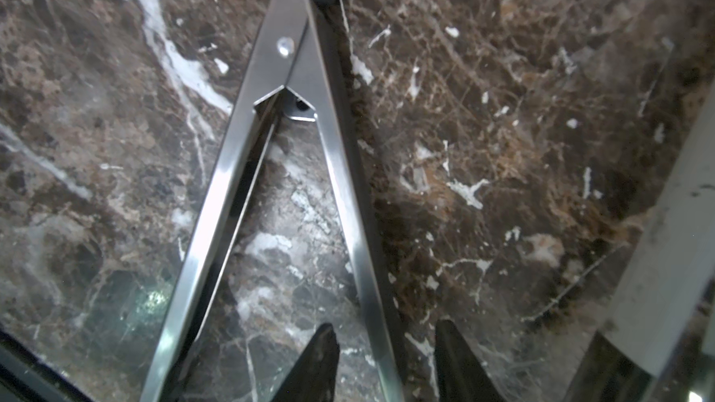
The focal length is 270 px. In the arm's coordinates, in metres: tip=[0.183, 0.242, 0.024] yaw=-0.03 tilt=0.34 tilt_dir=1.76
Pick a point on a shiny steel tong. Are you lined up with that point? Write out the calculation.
Shiny steel tong: pixel (294, 80)
Spot straight below the gripper: (387, 336)
Gap right in the picture: about -0.029 m
Gap up in the picture: about 0.080 m
Picture right, in the arm's axes = (cos(yaw), sin(yaw)) = (cos(-0.03), sin(-0.03)) = (1.000, -0.030)
Picture up, in the arm's axes = (-sin(yaw), cos(yaw)) = (0.030, 1.000)
Move = gap right * picture right + gap up * picture up = -0.029 * (1.000, -0.030) + 0.080 * (0.030, 1.000) = (-0.027, 0.081) m
Target = tip + move = (0.183, 0.242) + (-0.027, 0.081) = (0.156, 0.323) m
Distance to move = sqrt((-0.027)^2 + 0.081^2) = 0.085 m
Lined up (within 0.02 m)? 0.085 >= 0.02, so no
